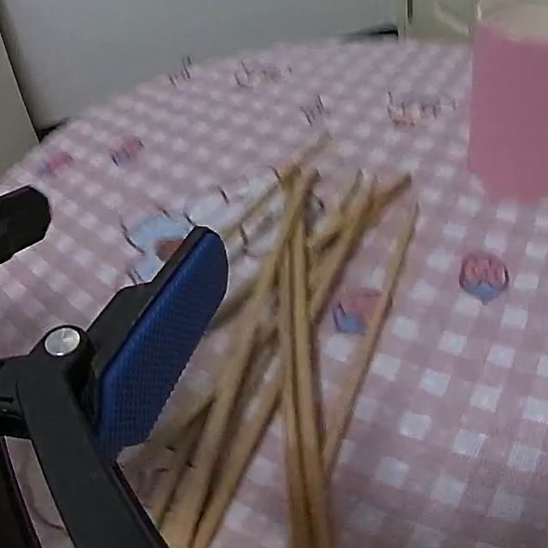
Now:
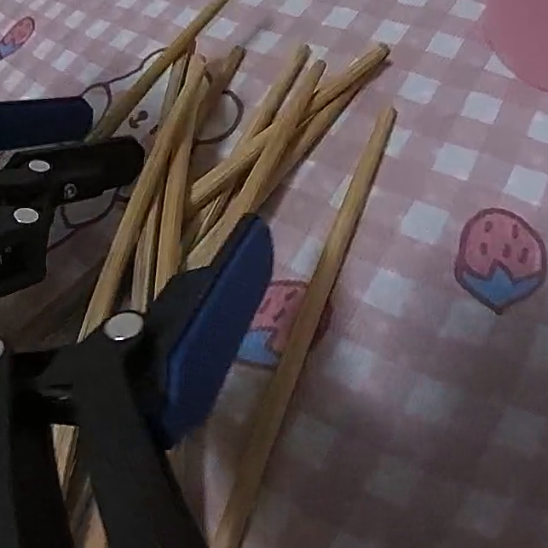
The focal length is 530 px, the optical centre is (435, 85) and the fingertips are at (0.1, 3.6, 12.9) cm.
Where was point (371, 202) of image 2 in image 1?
[410, 250]
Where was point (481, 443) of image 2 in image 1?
[481, 362]
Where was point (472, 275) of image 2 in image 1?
[468, 284]
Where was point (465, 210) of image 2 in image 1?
[462, 253]
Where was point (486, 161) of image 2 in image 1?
[472, 230]
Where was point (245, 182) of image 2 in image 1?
[340, 239]
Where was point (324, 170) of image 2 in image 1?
[382, 236]
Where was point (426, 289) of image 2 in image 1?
[444, 290]
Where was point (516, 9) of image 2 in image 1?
[486, 152]
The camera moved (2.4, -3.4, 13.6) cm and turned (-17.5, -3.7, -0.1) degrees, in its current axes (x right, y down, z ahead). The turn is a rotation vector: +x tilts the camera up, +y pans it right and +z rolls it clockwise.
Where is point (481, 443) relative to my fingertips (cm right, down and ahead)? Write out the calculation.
Same point in image 1: (481, 362)
Lens distortion: noticeable, but triangulation still works here
Corrected for the turn = (481, 362) rotated by (17.5, 3.7, 0.1) degrees = (509, 181)
Disparity in y = 181 − 443 = -262 px
Pixels from centre = 181 − 85 = 96 px
Depth = (focal length × move down − pixels from centre × move ahead) ÷ disparity = (530 × (-3.4) − 96 × 13.6) ÷ (-262) = (-1802 − 1305.6) ÷ (-262) = -3107.6 ÷ (-262) = 11.9 cm
Right of the camera ≈ 1.3 cm
Down from the camera ≈ 9.7 cm
From the fingertips = (right, down, depth) − fingertips = (1.3, 9.7, 11.9) − (0.1, 3.6, 12.9) = (1.2, 6.1, -1.0) cm
Would the fingertips close on that exact spot? no
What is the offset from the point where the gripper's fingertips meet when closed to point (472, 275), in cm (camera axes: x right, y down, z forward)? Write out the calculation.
Same point in image 1: (468, 284)
Lens distortion: small
Corrected for the turn = (468, 284) rotated by (17.5, 3.7, 0.1) degrees = (499, 114)
Disparity in y = 114 − 275 = -161 px
Pixels from centre = 114 − 85 = 29 px
Depth = (focal length × move down − pixels from centre × move ahead) ÷ disparity = (530 × (-3.4) − 29 × 13.6) ÷ (-161) = (-1802 − 394.4) ÷ (-161) = -2196.4 ÷ (-161) = 13.6 cm
Right of the camera ≈ 1.0 cm
Down from the camera ≈ 5.1 cm
From the fingertips = (right, down, depth) − fingertips = (1.0, 5.1, 13.6) − (0.1, 3.6, 12.9) = (0.9, 1.5, 0.7) cm
Would the fingertips close on that exact spot? maybe
